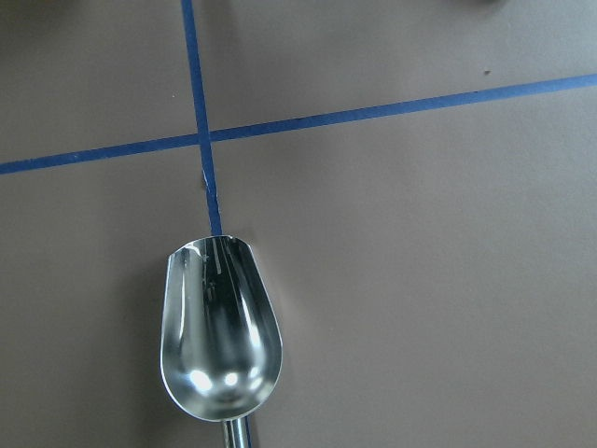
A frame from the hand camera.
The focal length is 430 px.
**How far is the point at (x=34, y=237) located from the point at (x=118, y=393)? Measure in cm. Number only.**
16.0

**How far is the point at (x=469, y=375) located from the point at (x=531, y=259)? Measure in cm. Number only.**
11.5

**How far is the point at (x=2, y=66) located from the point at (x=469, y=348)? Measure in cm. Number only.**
49.3

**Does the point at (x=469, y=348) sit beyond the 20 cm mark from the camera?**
Yes.

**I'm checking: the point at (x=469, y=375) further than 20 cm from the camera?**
Yes.

